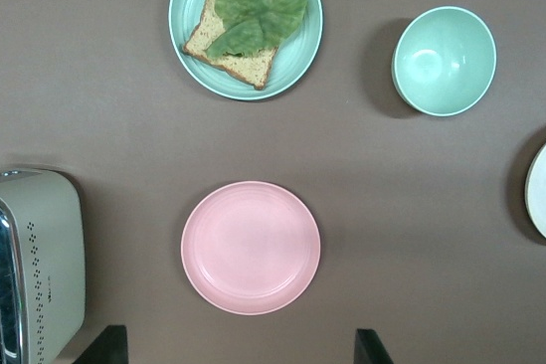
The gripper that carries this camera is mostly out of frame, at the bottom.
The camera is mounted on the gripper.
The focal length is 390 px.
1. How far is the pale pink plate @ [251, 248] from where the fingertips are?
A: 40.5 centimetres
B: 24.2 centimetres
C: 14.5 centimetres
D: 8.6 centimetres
A
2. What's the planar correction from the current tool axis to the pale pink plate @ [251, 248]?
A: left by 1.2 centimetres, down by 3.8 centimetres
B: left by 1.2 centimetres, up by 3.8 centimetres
A
